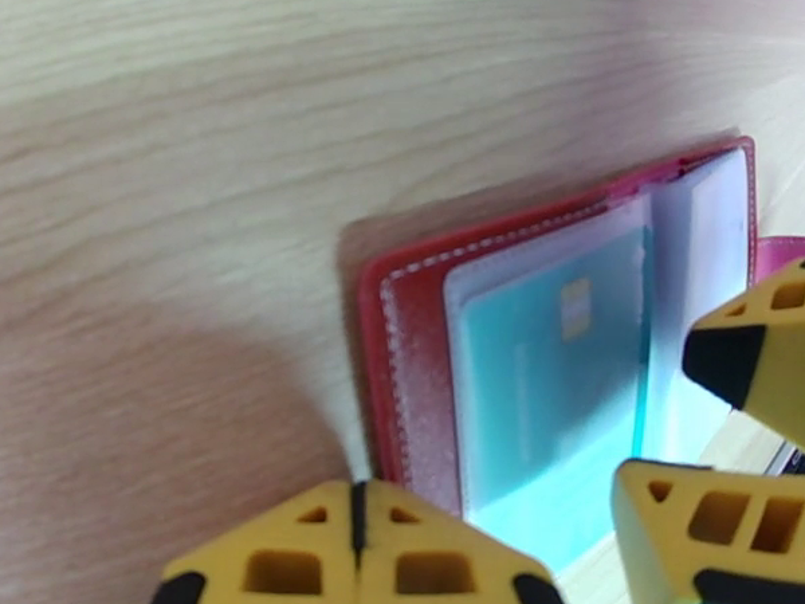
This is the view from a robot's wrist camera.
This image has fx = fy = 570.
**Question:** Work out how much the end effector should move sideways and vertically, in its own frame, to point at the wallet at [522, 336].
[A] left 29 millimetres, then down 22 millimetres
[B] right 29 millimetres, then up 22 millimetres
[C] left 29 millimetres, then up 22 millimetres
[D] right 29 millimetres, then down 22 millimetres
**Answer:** [B]

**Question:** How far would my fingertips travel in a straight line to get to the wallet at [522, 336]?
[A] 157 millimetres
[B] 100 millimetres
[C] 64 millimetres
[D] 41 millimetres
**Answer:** [D]

